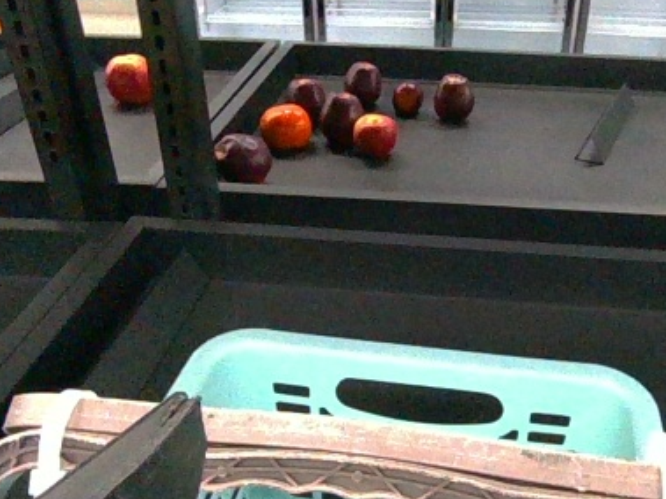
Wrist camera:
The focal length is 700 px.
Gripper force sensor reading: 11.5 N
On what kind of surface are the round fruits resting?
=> A black shelf
What's the depth of point (615, 174) in this frame (cm)? Roughly is fine. Answer in a sentence.
=> From the viewpoint of this photo, point (615, 174) is 113 cm away.
Can you see whether the basket at (406, 366) or the spot at (440, 459) is farther from the camera? Answer in a sentence.
=> Ranking the basket at (406, 366) and the spot at (440, 459) by depth, the farther comes out as the basket.
From this vantage point, how far off is point (253, 466) (cm)? Roughly is fine. Tell me briefly.
=> In camera coordinates, point (253, 466) has a depth of 24 cm.
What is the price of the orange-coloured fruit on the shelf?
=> The price cannot be determined from the photo.
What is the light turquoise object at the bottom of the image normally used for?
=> It is normally used for holding and carrying items.
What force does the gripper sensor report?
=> 11.5 N
